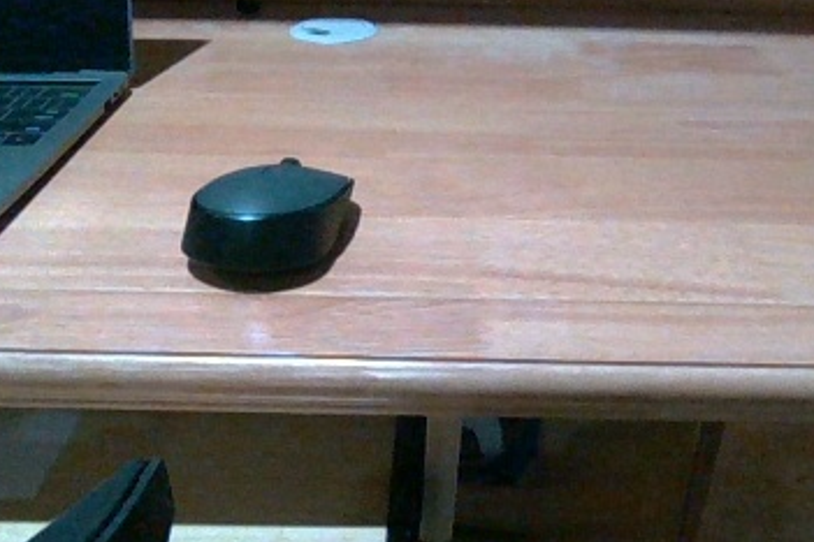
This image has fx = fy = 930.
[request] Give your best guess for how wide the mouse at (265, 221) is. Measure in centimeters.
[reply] 6.4
